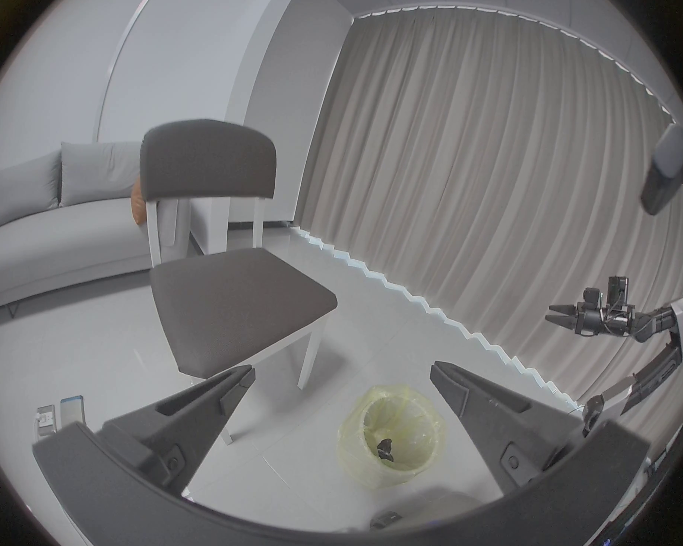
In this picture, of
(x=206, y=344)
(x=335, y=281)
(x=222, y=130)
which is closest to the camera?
(x=206, y=344)

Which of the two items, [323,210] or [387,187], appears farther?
[323,210]

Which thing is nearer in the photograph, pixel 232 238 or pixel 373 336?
pixel 373 336

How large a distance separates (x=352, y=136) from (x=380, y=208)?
2.641 ft

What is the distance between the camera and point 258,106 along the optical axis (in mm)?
1336

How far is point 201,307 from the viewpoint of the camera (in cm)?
31.7

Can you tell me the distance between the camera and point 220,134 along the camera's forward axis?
37.2 centimetres

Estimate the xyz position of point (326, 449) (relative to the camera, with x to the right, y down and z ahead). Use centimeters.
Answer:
(-4.4, 57.7, 48.9)

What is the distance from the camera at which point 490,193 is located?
108.8cm

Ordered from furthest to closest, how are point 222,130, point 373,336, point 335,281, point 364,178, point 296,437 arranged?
point 364,178, point 335,281, point 373,336, point 296,437, point 222,130

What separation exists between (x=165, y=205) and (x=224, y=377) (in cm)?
108.9

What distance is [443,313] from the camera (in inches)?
58.21

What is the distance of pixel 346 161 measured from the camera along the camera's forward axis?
5.635ft

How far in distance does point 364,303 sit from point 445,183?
1118 mm

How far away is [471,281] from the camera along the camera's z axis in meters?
1.277

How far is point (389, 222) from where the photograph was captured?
1.604m

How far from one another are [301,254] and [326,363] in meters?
1.185

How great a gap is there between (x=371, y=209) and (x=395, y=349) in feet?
4.014

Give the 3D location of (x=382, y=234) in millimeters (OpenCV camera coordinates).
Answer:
(362, -342, 1682)

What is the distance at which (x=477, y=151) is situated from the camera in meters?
1.074

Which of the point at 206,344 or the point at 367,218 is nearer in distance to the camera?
the point at 206,344

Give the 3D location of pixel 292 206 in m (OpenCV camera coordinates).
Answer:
(-0.594, -0.818, 2.244)

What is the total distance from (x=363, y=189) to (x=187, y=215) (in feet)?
4.764
